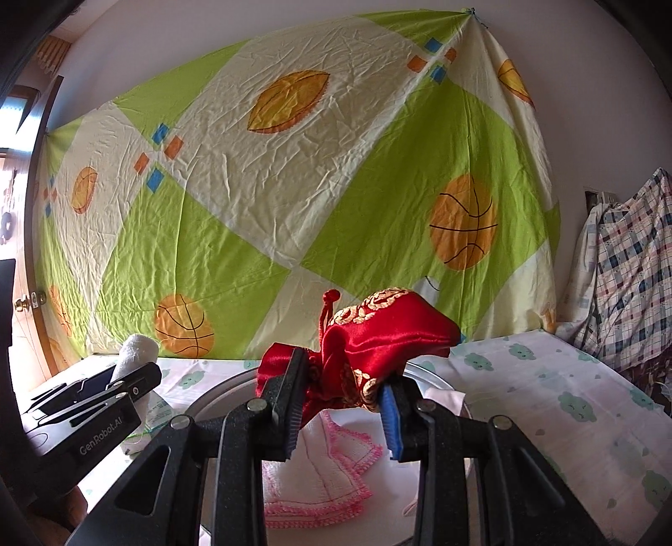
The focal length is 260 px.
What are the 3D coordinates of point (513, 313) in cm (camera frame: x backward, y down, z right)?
(-42.1, 4.8, 34.2)

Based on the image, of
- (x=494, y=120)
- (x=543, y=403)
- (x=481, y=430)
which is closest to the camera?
(x=481, y=430)

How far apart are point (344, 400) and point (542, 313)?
0.477 meters

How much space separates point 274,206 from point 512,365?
456 millimetres

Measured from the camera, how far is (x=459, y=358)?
38.6 cm

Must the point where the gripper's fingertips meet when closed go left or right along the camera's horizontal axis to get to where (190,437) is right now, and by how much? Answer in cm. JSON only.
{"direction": "left", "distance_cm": 4.6}

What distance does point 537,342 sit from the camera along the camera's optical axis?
14.66 inches

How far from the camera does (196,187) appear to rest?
37.6 centimetres

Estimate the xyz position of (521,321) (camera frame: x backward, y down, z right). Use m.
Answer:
(-0.416, 0.064, 0.361)

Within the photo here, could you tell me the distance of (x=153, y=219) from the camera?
387 millimetres

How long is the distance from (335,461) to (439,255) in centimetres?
35.0

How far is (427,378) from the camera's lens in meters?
0.252

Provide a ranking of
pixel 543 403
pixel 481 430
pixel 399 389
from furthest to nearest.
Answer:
pixel 543 403 > pixel 399 389 > pixel 481 430

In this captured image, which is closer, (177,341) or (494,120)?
(494,120)

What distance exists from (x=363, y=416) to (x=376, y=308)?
0.752ft

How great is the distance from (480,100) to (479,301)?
391 mm

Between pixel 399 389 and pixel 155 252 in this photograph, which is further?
pixel 155 252

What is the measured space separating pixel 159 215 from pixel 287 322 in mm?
324

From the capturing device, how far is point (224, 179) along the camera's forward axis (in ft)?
1.230

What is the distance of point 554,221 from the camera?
14.06 inches

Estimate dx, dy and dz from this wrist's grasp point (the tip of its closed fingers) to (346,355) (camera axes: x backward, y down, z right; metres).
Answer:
(0.028, -0.010, 0.002)

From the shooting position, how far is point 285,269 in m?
0.417

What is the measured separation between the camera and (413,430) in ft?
0.226

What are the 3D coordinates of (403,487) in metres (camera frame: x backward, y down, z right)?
(-0.165, 0.166, 0.054)

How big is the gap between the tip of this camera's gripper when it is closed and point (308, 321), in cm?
33.2

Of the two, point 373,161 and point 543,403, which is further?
point 373,161

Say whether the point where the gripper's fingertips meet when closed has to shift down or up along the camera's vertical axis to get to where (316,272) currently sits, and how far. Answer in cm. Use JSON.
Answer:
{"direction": "up", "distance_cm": 6.4}
